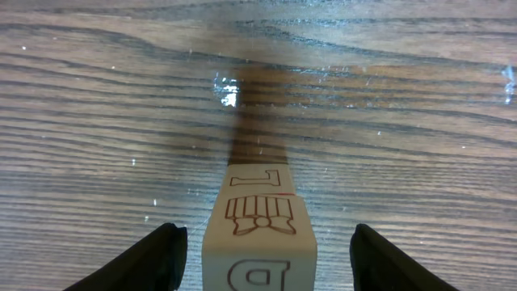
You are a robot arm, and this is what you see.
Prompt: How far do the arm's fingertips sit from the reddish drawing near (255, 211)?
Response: 1.7 cm

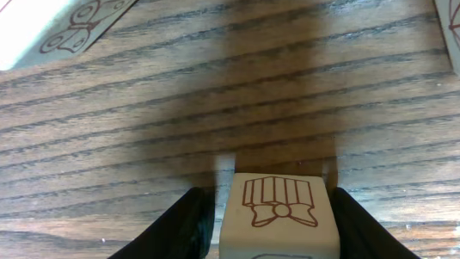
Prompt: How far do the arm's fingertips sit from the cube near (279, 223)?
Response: 2.3 cm

